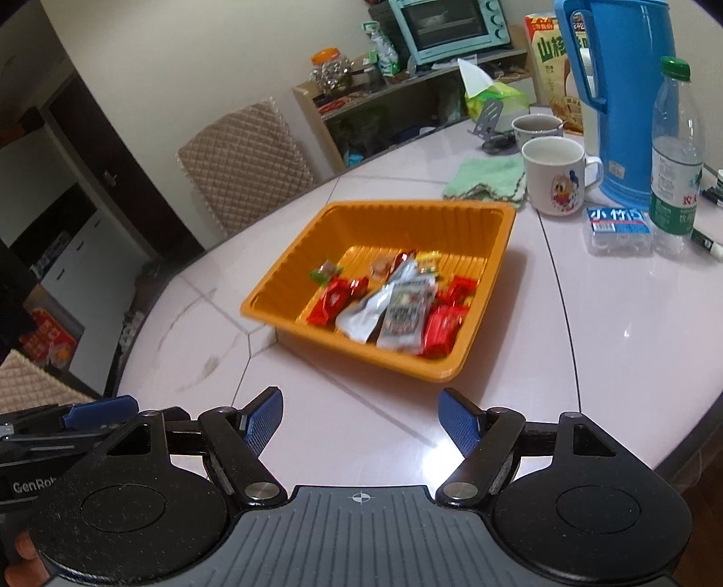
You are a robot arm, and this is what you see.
> what depth is the point at column 636, row 439 at
(Unit: centimeters) Use a full sentence.
Relative to the camera, the point at column 636, row 439 sits at a depth of 19.2 centimeters.
> Say the depth of the point at column 197, row 149. (Unit: centimeters) Use a full sentence.
From where the picture was taken, the point at column 197, row 149 is about 104.3 centimeters away.
> How far into the scene is the point at column 417, row 412, counting from the camera? (Unit: centimeters) Use a full sentence.
The scene depth at the point at column 417, row 412 is 29.7 centimeters.
> Relative to the camera, is the point at column 347, row 93 nearer than the point at column 95, row 293? True or false?
true
> What depth would a depth sensor at the camera report for the point at column 399, row 67? (Unit: centimeters) Use a full sentence.
The point at column 399, row 67 sits 106.0 centimeters from the camera.
> Tell me the distance from the camera to the point at column 410, row 28. (Unit: centimeters) Use a full sentence.
From the viewpoint of this photo, the point at column 410, row 28 is 86.0 centimeters away.
